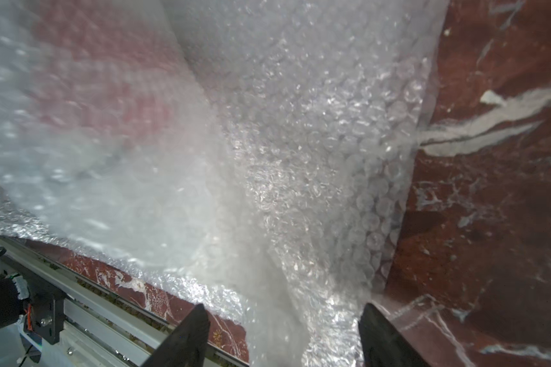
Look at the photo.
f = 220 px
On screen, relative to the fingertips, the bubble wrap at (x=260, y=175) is higher.
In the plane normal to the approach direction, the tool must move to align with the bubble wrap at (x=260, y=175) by 0.6 inches left and 1.1 inches up.
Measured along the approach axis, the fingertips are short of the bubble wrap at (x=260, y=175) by 3.1 inches.
